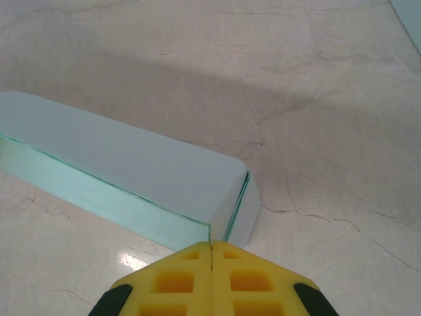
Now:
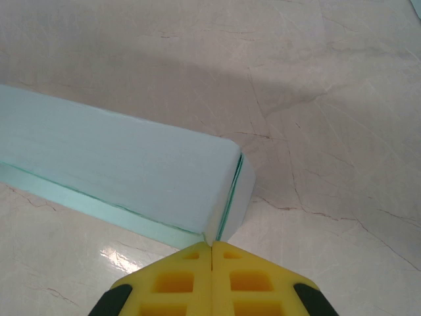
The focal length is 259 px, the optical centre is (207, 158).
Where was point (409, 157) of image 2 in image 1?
[397, 158]
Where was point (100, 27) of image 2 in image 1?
[105, 48]
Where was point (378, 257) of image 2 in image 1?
[370, 256]
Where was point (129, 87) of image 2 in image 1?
[133, 102]
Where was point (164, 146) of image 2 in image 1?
[154, 162]
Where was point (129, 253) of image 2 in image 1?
[137, 257]
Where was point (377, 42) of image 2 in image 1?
[363, 49]
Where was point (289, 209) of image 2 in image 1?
[283, 211]
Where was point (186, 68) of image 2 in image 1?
[184, 82]
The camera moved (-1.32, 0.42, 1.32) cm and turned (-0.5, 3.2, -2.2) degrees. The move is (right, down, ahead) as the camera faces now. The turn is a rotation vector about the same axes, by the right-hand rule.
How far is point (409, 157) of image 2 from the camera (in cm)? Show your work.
Match in image 1: (397, 158)
Lens distortion: small
With the camera's turn undone = (397, 158) rotated by (0.5, -3.2, 2.2) degrees = (376, 163)
Shift in x = 376 - 409 = -33 px
Pixels from centre = 376 - 207 = 169 px
Depth = (focal length * move right - pixels from centre * move ahead) / shift = (259 * (-1.32) - 169 * 1.32) / (-33) = (-341.88 - 223.08) / (-33) = -564.96 / (-33) = 17.1 cm
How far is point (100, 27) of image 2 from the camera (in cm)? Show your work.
Match in image 1: (105, 48)
Lens distortion: small
With the camera's turn undone = (105, 48) rotated by (0.5, -3.2, 2.2) degrees = (92, 38)
Shift in y = 38 - 27 = 11 px
Pixels from centre = 38 - 158 = -120 px
Depth = (focal length * move down - pixels from centre * move ahead) / shift = (259 * 0.42 - (-120) * 1.32) / 11 = (108.78 - (-158.4)) / 11 = 267.18 / 11 = 24.3 cm
